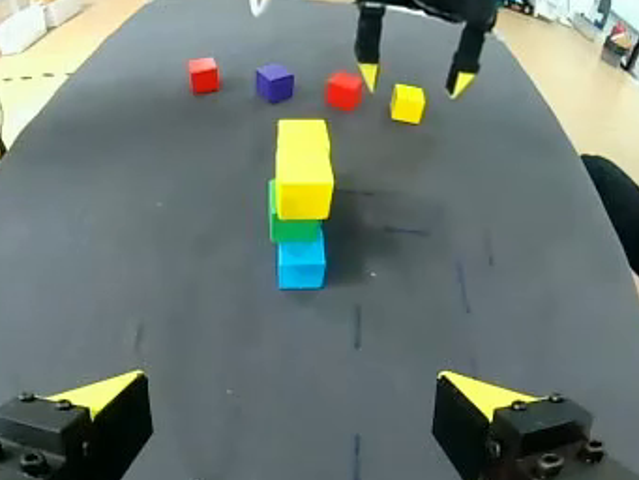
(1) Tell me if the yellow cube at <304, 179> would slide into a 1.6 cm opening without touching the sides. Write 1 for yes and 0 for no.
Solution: 0
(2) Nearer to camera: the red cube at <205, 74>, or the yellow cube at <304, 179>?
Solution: The yellow cube.
